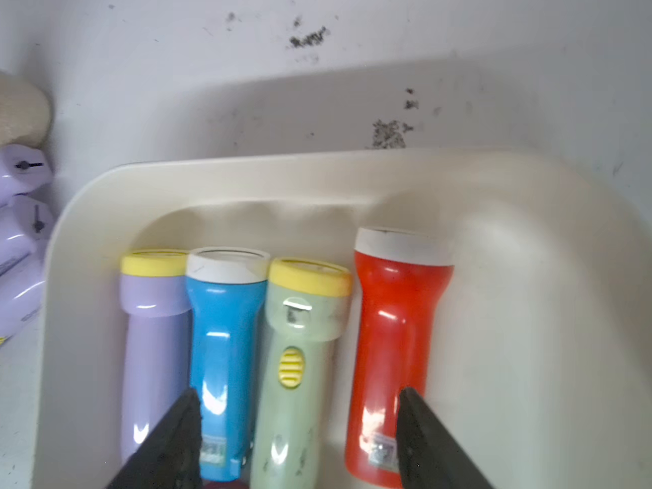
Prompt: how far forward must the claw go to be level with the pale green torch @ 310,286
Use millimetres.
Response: ~69 millimetres

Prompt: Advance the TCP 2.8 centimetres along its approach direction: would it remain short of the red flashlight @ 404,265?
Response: yes

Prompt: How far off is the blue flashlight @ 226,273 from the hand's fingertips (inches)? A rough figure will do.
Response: ~4 inches

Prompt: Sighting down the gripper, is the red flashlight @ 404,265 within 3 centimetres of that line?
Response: no

